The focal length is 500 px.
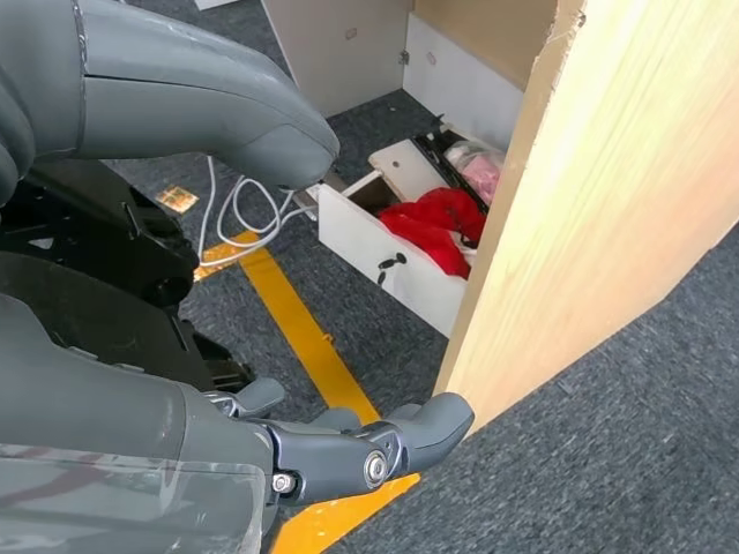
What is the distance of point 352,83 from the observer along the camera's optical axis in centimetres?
103.6

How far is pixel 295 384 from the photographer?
72.9 centimetres

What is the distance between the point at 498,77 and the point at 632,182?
62.4 centimetres

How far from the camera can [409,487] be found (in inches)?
25.85

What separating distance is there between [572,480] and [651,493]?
4.08 inches

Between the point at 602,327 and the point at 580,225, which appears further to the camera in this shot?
the point at 602,327

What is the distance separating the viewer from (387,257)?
2.521 feet

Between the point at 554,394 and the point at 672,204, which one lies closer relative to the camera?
the point at 672,204

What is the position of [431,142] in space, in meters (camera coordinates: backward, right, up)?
(-0.895, 0.108, 0.239)

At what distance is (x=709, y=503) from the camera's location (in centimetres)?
67.0

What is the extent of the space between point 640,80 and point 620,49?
4.1 cm

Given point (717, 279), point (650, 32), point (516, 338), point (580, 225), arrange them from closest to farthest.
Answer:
1. point (650, 32)
2. point (580, 225)
3. point (516, 338)
4. point (717, 279)

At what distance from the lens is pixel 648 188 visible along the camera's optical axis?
0.386 metres

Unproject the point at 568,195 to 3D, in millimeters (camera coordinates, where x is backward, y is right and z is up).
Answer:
(-303, 118, 48)

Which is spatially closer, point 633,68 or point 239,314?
point 633,68

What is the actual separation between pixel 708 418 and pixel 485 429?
1.064ft

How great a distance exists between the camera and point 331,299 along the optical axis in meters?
0.813

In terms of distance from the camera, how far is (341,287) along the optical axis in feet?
2.708

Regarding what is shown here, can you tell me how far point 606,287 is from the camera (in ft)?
1.787

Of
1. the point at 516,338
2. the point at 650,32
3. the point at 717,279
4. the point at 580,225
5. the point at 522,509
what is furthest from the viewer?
the point at 717,279

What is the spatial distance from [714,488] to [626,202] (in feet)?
1.722

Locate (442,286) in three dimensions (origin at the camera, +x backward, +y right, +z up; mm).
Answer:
(-718, 103, -14)

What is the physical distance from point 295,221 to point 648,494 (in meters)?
0.676
